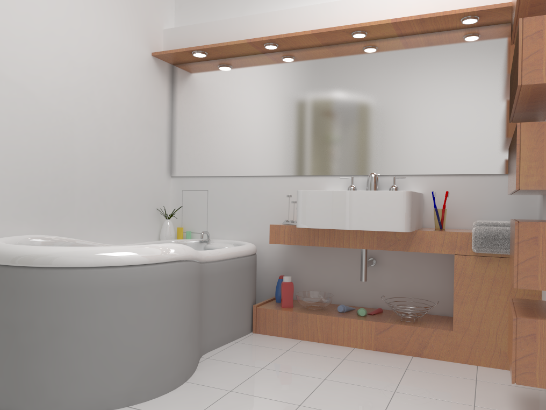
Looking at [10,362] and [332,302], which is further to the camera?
[332,302]

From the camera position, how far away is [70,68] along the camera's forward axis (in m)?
2.87

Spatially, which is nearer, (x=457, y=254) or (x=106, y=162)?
(x=457, y=254)

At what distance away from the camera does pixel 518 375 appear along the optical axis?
1.74 meters

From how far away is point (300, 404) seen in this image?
2.01m

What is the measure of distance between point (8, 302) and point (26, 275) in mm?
137

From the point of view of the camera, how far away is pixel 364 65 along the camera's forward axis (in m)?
3.15

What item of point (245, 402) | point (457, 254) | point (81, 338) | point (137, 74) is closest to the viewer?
point (81, 338)

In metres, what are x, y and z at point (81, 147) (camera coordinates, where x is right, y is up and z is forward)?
(-1.19, 0.36, 2.96)

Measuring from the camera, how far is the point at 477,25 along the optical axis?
9.33 feet

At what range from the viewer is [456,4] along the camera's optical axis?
280 centimetres

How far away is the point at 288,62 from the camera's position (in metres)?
3.38

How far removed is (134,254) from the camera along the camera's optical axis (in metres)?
1.97

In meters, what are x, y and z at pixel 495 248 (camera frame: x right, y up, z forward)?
(1.16, -0.23, 2.47)

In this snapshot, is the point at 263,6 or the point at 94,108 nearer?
the point at 94,108

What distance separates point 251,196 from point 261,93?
2.46 ft

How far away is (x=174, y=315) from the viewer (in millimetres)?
2129

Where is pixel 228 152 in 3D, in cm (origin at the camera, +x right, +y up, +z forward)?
(-34, 40, 358)

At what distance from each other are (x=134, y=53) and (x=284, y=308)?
2059mm

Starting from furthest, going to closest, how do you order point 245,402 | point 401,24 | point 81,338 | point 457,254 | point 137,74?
point 137,74 → point 401,24 → point 457,254 → point 245,402 → point 81,338

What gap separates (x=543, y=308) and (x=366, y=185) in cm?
135

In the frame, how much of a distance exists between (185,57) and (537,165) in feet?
8.67

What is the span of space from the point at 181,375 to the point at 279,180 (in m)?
1.62
